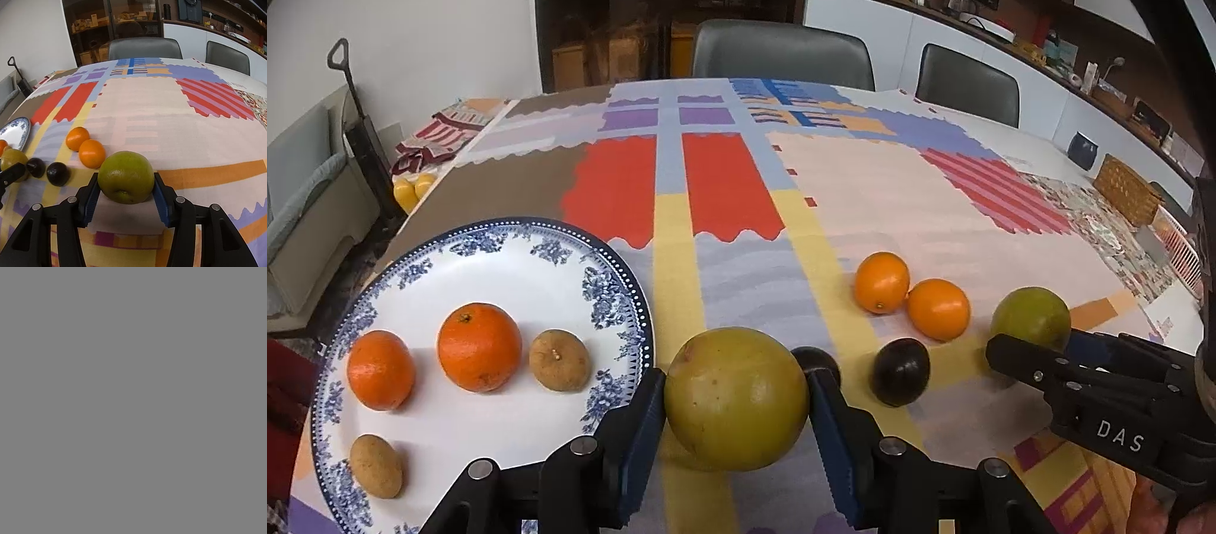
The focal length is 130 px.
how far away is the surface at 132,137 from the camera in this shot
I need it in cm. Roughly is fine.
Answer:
Around 17 cm.
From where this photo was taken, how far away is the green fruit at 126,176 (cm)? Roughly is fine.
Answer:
It's about 9 cm away.
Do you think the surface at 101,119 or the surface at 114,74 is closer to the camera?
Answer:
The surface at 101,119 is closer.
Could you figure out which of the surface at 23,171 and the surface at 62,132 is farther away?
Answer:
The surface at 62,132 sits farther back.
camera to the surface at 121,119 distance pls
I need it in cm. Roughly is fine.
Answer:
20 cm or so.
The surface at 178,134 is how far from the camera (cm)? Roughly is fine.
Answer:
17 cm from the camera.
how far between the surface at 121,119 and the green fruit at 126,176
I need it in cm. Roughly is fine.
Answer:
Estimated: 13 cm.
